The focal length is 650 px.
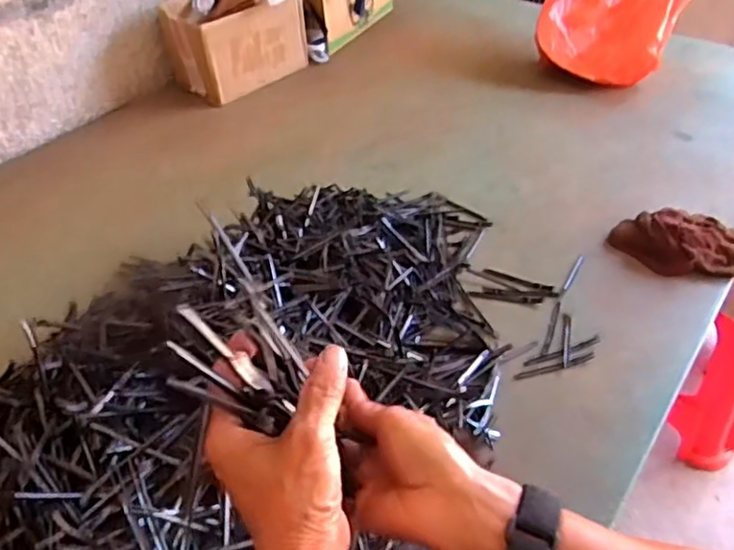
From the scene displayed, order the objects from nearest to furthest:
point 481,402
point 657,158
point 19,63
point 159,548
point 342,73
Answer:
point 159,548 → point 481,402 → point 657,158 → point 19,63 → point 342,73

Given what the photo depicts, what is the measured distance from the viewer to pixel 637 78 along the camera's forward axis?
1.046m

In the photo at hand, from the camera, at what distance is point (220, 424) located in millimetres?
354

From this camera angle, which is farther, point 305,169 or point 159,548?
point 305,169

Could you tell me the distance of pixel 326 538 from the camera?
1.057 ft

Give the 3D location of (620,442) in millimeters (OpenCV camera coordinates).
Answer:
(248, 165, 623)

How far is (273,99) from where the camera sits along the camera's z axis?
111.8 centimetres

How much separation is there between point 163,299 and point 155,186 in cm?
41.6

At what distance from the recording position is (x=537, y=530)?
0.335 m

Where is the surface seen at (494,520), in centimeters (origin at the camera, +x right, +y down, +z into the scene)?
(6.7, 12.9, 34.1)

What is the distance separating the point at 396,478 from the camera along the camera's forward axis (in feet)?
1.216

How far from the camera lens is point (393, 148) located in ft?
3.304

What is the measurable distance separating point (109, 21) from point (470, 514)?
107.4 centimetres

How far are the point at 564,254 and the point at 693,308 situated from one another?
0.165m

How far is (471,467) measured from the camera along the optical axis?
0.358 metres

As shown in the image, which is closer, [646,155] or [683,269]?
[683,269]

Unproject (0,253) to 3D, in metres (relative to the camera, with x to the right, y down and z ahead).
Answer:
(-0.491, -0.030, 0.916)

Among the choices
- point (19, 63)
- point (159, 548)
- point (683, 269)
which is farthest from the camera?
point (19, 63)

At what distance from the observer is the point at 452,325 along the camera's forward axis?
742 millimetres

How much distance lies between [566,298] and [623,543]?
17.99 inches

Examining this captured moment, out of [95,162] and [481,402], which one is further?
[95,162]

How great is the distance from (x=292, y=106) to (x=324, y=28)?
22.8 centimetres

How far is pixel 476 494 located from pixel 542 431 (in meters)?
0.329
